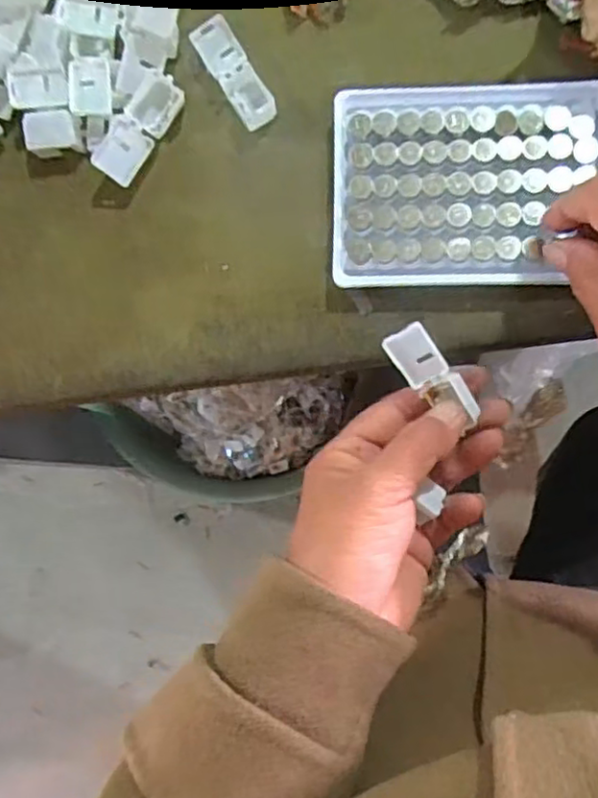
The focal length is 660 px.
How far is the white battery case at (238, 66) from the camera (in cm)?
32.2
